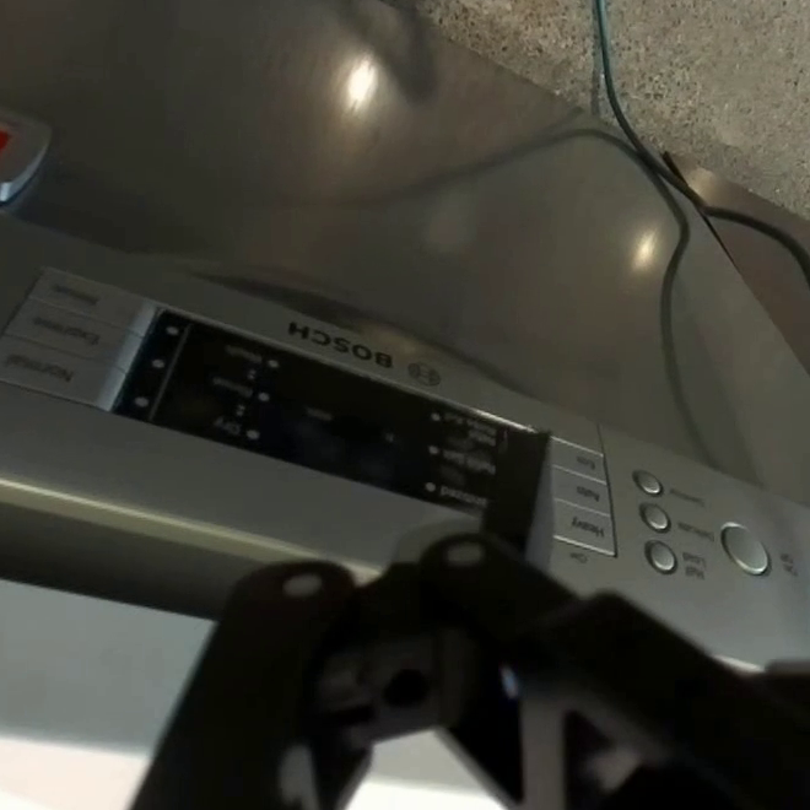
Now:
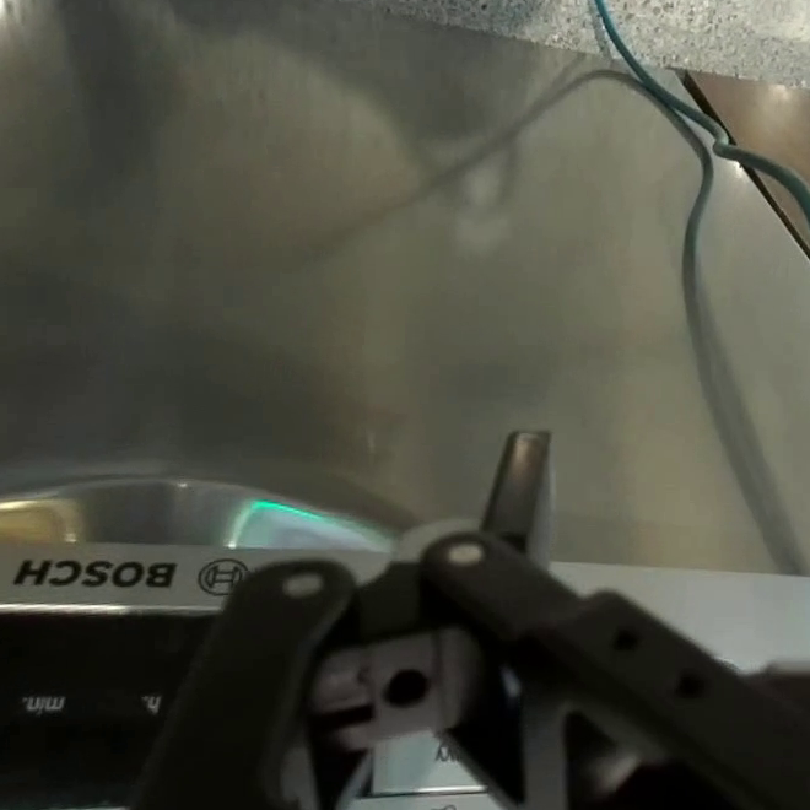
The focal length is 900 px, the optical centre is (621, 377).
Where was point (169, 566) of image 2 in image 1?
[387, 356]
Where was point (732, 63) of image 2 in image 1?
[697, 157]
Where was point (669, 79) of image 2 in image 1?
[653, 151]
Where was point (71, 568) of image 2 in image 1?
[323, 336]
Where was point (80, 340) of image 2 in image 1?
[247, 198]
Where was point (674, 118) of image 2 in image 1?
[658, 183]
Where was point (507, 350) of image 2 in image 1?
[558, 307]
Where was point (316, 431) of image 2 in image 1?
[433, 316]
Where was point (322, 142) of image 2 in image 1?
[393, 113]
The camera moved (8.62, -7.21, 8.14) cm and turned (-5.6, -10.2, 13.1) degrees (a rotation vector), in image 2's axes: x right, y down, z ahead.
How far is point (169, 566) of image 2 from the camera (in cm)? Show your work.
In image 1: (387, 356)
Lens distortion: small
Without the rotation = (387, 356) rotated by (5.6, 10.2, -13.1) degrees = (542, 304)
Parallax in x = 542 - 169 = 373 px
Pixels from centre = 542 - 621 = -79 px
Depth = (focal length · move right - pixels from centre · move ahead) / parallax = (900 · 8.62 - (-79) · 8.14) / 373 = (7758 - (-643.06)) / 373 = 8401.06 / 373 = 22.5 cm
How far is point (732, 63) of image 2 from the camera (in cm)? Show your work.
In image 1: (697, 157)
Lens distortion: small
Without the rotation = (697, 157) rotated by (5.6, 10.2, -13.1) degrees = (800, 23)
Parallax in x = 800 - 732 = 68 px
Pixels from centre = 800 - 621 = 179 px
Depth = (focal length · move right - pixels from centre · move ahead) / parallax = (900 · 8.62 - 179 · 8.14) / 68 = (7758 - 1457.06) / 68 = 6300.94 / 68 = 92.7 cm
